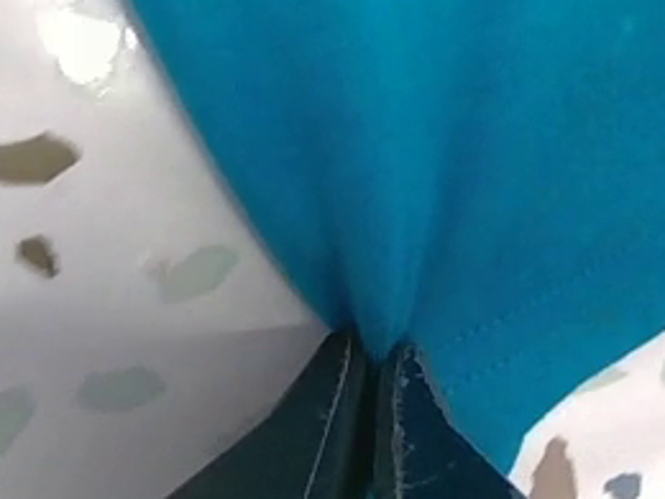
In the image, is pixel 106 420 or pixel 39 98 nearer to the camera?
pixel 39 98

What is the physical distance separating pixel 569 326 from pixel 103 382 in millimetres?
82

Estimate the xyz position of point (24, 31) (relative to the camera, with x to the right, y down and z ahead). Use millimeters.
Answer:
(-34, -24, 114)

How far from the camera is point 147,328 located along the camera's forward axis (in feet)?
0.446

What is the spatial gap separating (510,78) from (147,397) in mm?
69

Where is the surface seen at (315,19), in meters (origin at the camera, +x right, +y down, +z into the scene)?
(-0.002, -0.029, 0.127)

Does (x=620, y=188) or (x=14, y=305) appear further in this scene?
(x=620, y=188)

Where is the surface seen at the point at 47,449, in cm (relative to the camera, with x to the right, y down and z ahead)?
(-3.7, 2.6, 13.6)

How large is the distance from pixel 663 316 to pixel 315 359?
0.083 m

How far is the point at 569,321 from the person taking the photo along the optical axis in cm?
17.4

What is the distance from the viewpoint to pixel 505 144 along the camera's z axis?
0.152m

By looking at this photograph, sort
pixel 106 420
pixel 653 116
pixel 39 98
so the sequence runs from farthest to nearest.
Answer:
1. pixel 653 116
2. pixel 106 420
3. pixel 39 98

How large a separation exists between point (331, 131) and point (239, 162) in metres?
0.013

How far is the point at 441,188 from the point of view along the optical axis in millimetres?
148

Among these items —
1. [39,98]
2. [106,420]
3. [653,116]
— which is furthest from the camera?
[653,116]

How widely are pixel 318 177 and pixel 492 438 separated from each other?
6.5 cm

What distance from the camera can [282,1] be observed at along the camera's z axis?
0.409 ft

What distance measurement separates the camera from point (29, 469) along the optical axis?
136 mm

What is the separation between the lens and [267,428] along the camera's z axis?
4.25 inches

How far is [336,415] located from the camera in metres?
0.111

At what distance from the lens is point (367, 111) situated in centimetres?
13.4

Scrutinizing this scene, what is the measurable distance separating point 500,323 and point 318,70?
0.060 metres
